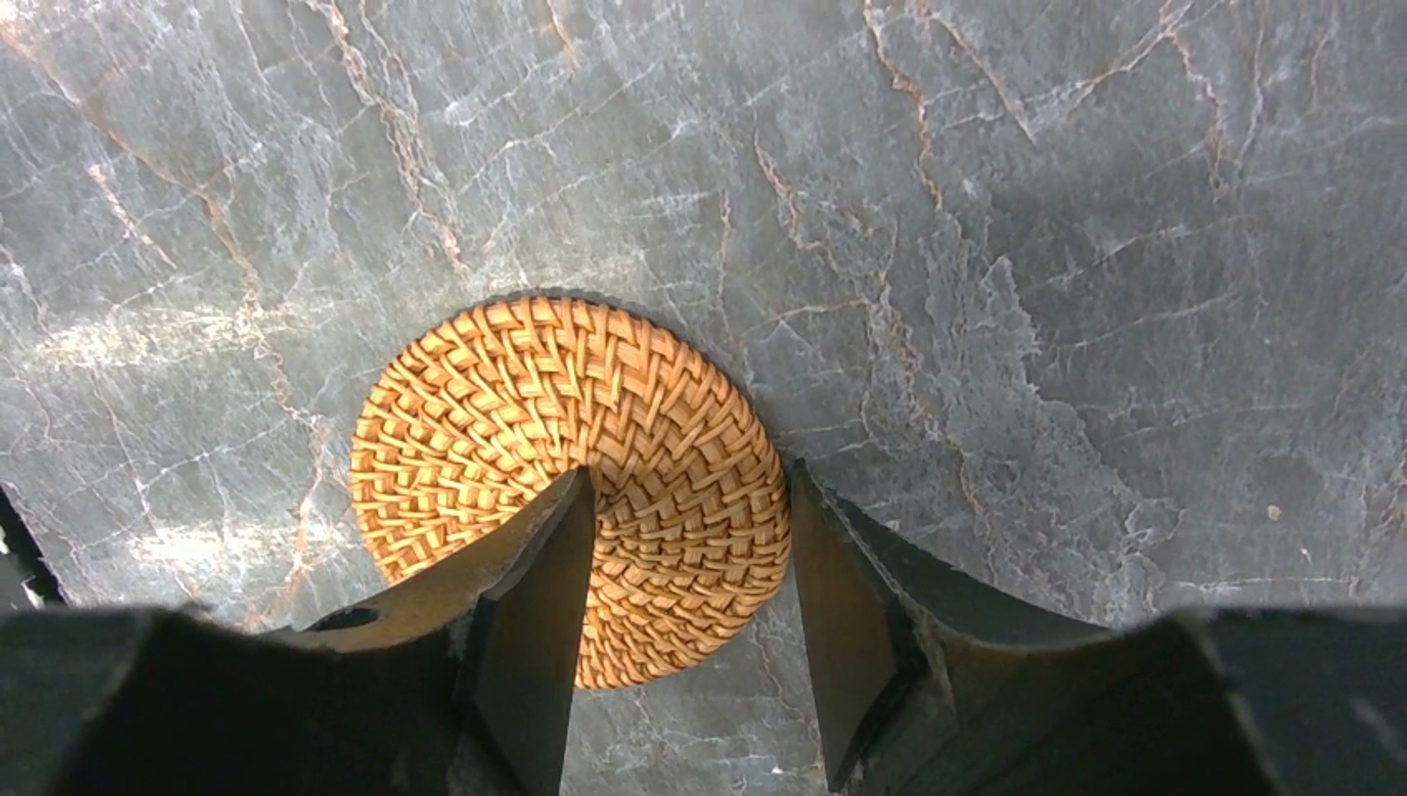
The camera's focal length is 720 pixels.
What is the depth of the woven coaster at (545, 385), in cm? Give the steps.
Actual span ~ 9.7 cm
Edge pixels: (382, 376), (776, 592)
Span in the image = sqrt((776 - 382)**2 + (592 - 376)**2) = 449 px
Distance from the camera = focal length * actual span / span in the image = 720 * 9.7 / 449 = 15.6 cm
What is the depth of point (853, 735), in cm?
9.0
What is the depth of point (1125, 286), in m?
0.129
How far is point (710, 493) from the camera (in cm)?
14.9
